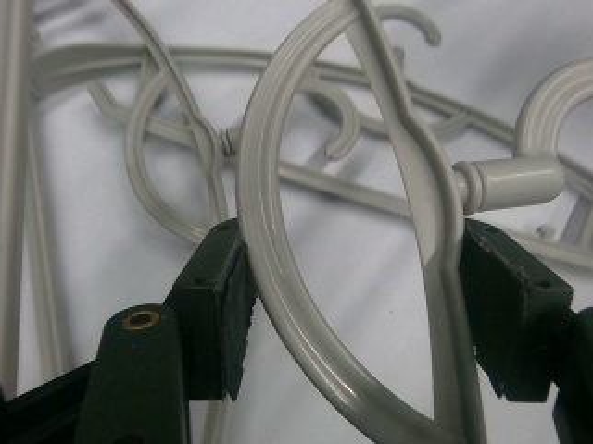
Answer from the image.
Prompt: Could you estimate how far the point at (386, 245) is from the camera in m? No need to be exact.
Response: 0.24

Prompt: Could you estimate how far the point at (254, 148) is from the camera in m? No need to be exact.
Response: 0.10

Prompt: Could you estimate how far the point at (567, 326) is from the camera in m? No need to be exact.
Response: 0.06

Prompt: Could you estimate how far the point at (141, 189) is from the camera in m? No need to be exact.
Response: 0.24

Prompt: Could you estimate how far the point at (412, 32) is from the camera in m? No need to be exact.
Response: 0.32

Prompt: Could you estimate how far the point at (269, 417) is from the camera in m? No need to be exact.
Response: 0.20

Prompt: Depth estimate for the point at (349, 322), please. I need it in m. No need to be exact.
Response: 0.22

